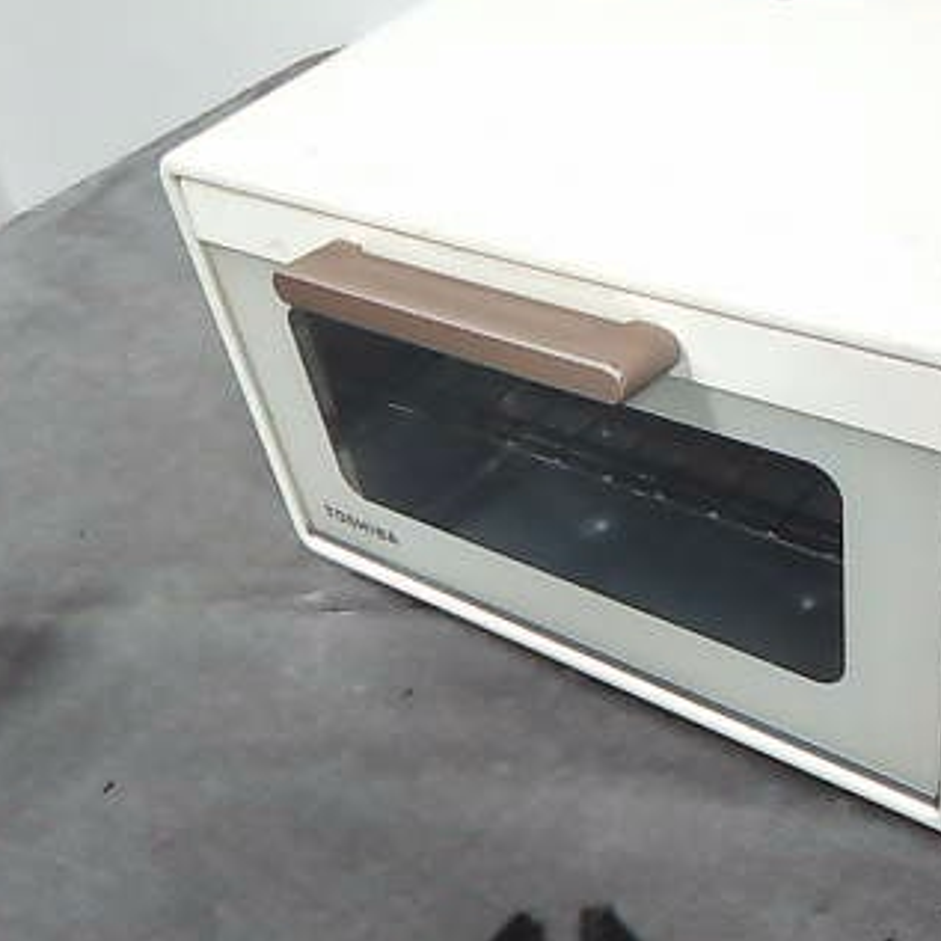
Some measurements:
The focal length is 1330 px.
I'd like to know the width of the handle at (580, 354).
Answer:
Around 0.9 inches.
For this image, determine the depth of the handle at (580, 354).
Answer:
Around 14.4 inches.
